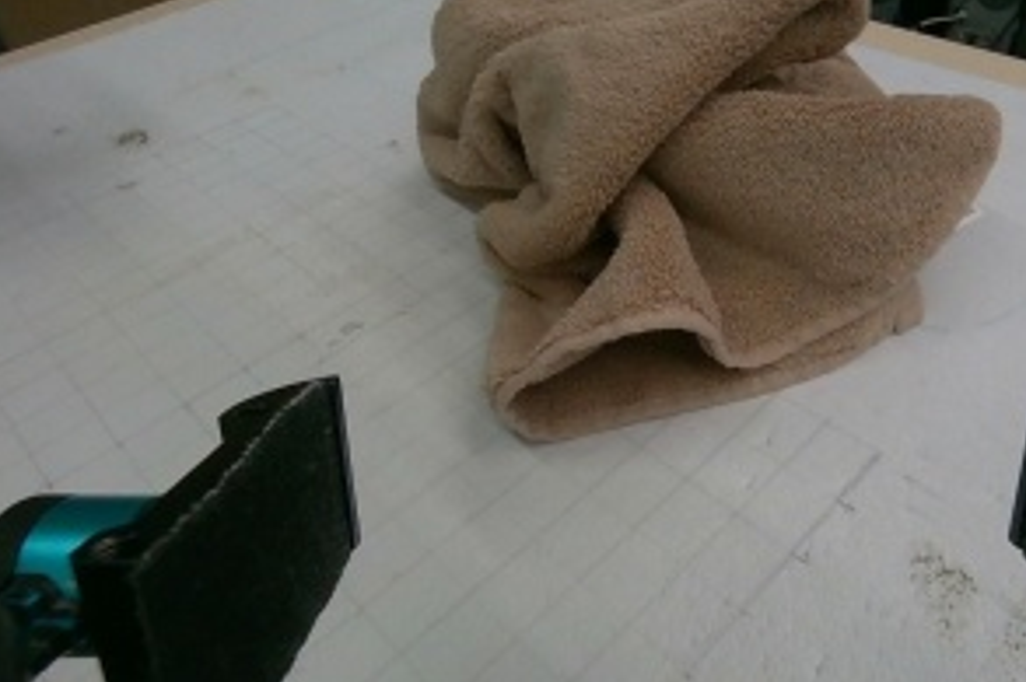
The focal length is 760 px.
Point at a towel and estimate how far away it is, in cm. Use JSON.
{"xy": [702, 180], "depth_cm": 25.7}
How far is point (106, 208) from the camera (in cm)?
37.2
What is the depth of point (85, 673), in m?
0.202
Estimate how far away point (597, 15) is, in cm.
25.6
